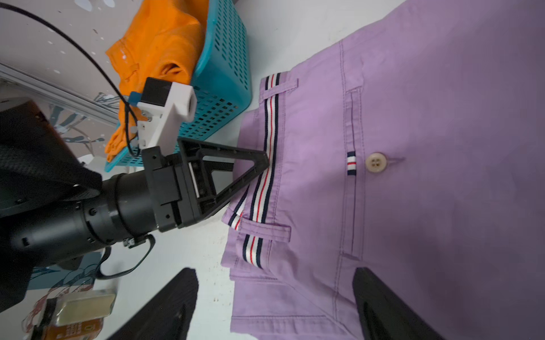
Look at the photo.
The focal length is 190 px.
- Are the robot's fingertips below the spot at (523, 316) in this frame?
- No.
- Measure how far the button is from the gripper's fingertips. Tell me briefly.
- From the fingertips, the distance to the button comes to 12.0 cm.
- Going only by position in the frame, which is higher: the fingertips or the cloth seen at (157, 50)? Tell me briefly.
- The cloth seen at (157, 50) is higher in the frame.
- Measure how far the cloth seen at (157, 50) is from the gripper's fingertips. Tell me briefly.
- From the fingertips, the distance to the cloth seen at (157, 50) comes to 29.0 cm.
